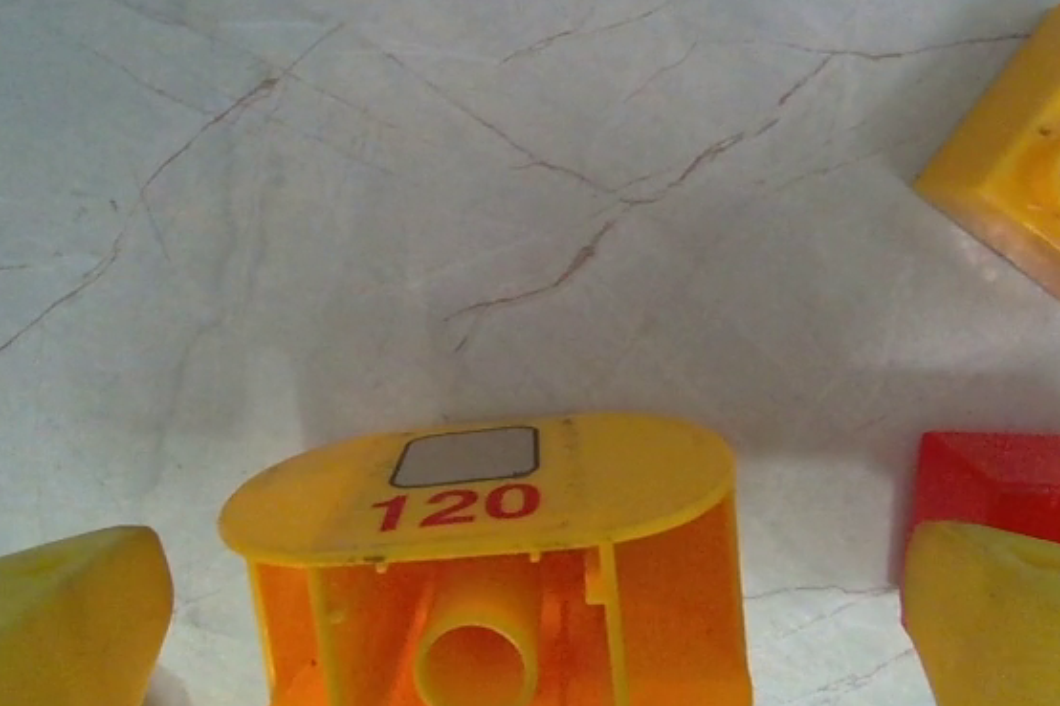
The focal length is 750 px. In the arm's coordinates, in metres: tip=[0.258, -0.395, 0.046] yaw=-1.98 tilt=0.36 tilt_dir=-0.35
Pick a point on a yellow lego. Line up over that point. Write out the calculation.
Yellow lego: pixel (1041, 173)
Going straight down, the gripper lands at: (533, 566)
Error right in the image ≈ 0.061 m
Error up in the image ≈ 0.048 m
Image right, in the arm's axes = (cos(yaw), sin(yaw)) = (cos(-1.98), sin(-1.98)) = (-0.398, -0.917)
Image up, in the arm's axes = (-sin(yaw), cos(yaw)) = (0.917, -0.398)
Move = error right × image right + error up × image up = 0.061 × (-0.398, -0.917) + 0.048 × (0.917, -0.398) = (0.020, -0.075) m
Goal = tip + move = (0.258, -0.395) + (0.020, -0.075) = (0.278, -0.470) m
Distance to move = √(0.020² + (-0.075)²) = 0.078 m
Lined up already (within 0.02 m)? 0.078 ≥ 0.02, so no
